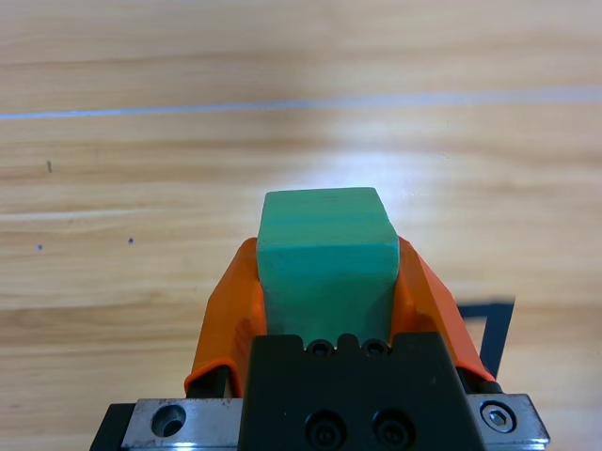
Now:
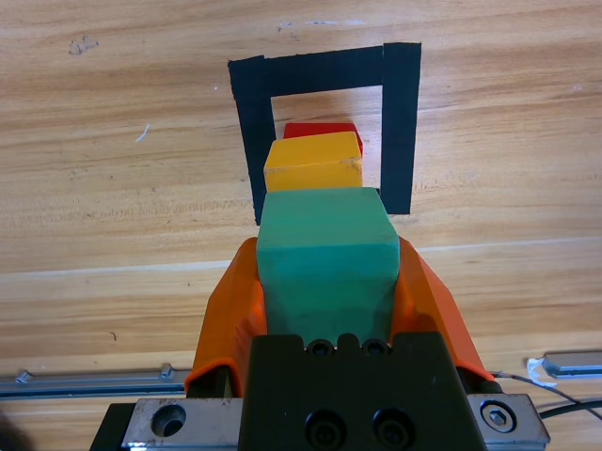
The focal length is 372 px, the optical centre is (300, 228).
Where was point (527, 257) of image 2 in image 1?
[575, 423]
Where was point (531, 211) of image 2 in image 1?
[580, 393]
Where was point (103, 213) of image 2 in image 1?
hidden
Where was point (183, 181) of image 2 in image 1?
hidden
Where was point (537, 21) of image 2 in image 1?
[588, 289]
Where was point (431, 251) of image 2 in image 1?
hidden
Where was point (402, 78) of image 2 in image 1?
[500, 316]
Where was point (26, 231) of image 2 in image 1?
hidden
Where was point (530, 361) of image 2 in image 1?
out of view
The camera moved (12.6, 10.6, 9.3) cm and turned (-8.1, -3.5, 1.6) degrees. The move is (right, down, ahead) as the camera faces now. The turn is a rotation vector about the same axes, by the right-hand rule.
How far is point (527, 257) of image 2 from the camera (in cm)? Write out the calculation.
Same point in image 1: (575, 423)
Lens distortion: small
Corrected for the turn = (575, 423) rotated by (8.1, 3.5, -1.6) degrees = (598, 360)
Parallax in y = 360 - 257 = 103 px
Pixels from centre = 360 - 228 = 132 px
Depth = (focal length * move down - pixels from centre * move ahead) / parallax = (372 * 10.6 - 132 * 9.3) / 103 = (3943.2 - 1227.6) / 103 = 2715.6 / 103 = 26.4 cm
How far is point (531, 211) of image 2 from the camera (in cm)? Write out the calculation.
Same point in image 1: (580, 393)
Lens distortion: small
Corrected for the turn = (580, 393) rotated by (8.1, 3.5, -1.6) degrees = (606, 332)
Parallax in y = 332 - 211 = 121 px
Pixels from centre = 332 - 228 = 104 px
Depth = (focal length * move down - pixels from centre * move ahead) / parallax = (372 * 10.6 - 104 * 9.3) / 121 = (3943.2 - 967.2) / 121 = 2976 / 121 = 24.6 cm
